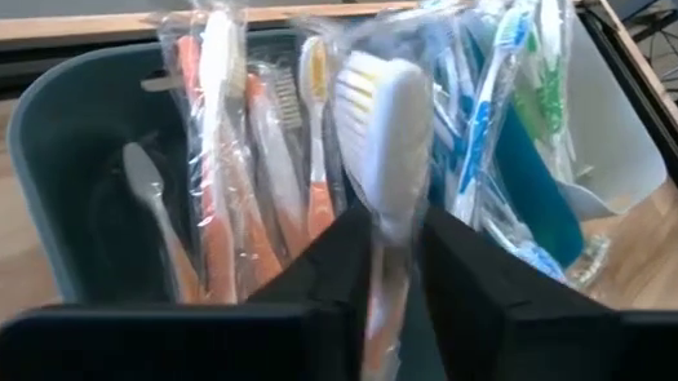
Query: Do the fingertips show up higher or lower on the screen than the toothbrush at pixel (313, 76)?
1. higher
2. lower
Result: 2
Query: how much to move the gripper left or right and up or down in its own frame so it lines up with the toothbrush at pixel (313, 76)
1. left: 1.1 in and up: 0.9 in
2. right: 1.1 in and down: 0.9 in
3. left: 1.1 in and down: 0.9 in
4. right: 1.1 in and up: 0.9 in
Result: 1
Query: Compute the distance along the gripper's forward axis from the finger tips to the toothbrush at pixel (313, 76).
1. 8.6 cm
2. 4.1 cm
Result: 1
